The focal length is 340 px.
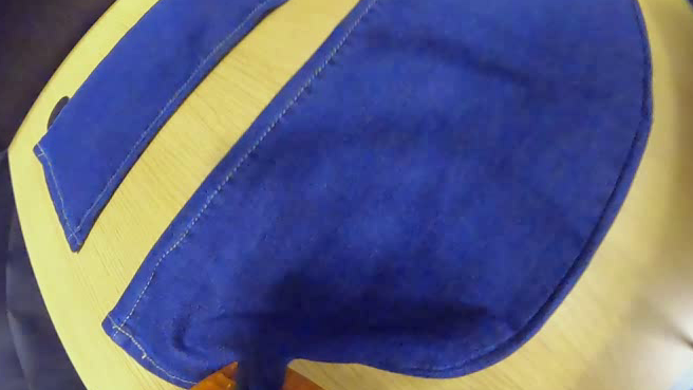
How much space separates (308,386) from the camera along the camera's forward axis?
0.111 m

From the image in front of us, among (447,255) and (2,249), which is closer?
(447,255)

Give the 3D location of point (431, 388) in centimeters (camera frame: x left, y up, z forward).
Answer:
(-4.8, -10.2, 13.5)

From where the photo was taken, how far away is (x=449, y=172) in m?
0.163

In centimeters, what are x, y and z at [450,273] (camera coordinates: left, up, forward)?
(-5.0, -3.9, 14.8)

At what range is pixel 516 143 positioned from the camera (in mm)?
159

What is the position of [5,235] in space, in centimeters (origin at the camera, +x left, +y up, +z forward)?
(52.1, -6.4, 32.1)

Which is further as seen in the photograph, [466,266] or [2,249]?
[2,249]

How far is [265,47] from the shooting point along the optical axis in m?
0.229

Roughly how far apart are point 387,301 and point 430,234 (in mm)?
41

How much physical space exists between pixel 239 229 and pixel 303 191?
4.4 centimetres

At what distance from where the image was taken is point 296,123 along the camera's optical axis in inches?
7.59

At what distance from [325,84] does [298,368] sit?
0.599 ft

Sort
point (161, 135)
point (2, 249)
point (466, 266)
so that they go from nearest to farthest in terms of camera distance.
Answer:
point (466, 266) → point (161, 135) → point (2, 249)

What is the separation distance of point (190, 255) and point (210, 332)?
0.178 feet

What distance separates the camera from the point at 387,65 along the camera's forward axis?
7.54 inches

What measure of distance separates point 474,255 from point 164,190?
0.199m

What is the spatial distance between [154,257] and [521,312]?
21.0 cm

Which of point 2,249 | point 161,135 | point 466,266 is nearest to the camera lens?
point 466,266

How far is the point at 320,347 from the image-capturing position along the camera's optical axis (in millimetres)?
148

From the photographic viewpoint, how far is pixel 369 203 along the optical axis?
16.8 cm

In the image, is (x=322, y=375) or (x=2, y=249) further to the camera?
(x=2, y=249)

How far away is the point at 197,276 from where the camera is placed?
0.581ft
